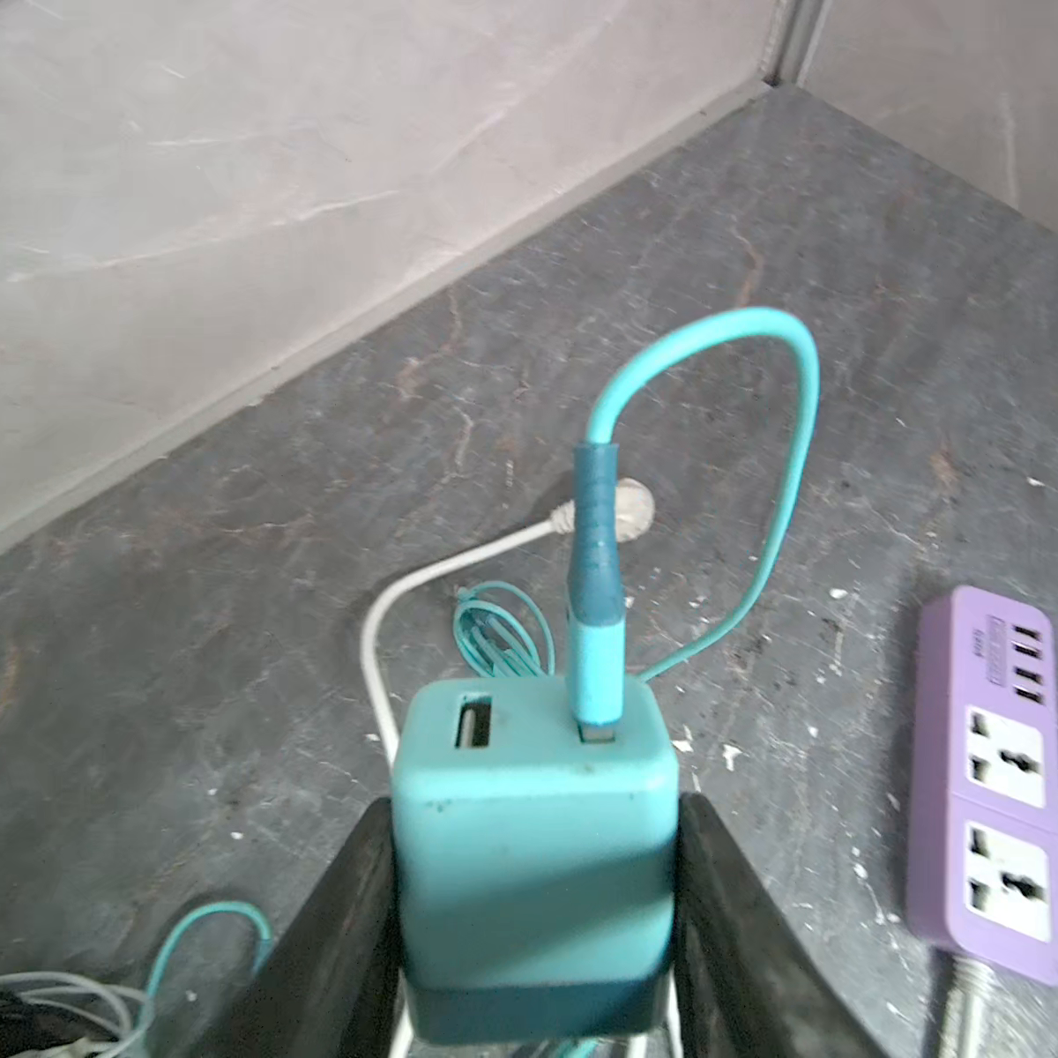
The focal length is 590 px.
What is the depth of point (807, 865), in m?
0.282
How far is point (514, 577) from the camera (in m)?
0.347
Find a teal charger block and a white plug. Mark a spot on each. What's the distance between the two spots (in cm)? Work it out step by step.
Teal charger block: at (533, 817), depth ≈ 7.9 cm
White plug: at (639, 519), depth ≈ 33.3 cm
Offset in the image plane ≈ 6.3 cm
Depth offset = 33.3 − 7.9 = 25.4 cm
Straight-line distance = √(offset in the image plane² + depth offset²) = √(6.3² + 25.4²) = 26.2 cm
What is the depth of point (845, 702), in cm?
31.8
